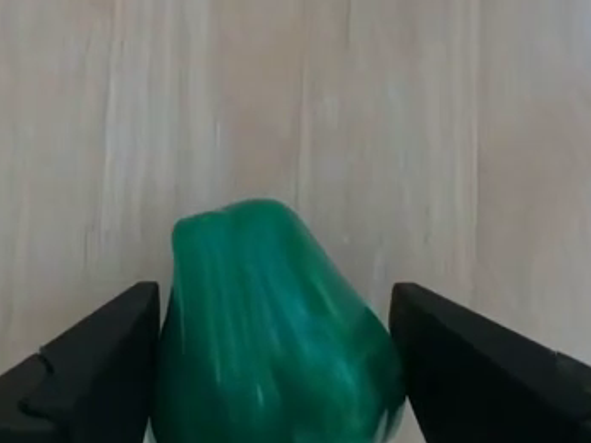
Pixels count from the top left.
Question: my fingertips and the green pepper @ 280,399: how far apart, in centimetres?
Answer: approx. 2.6 centimetres

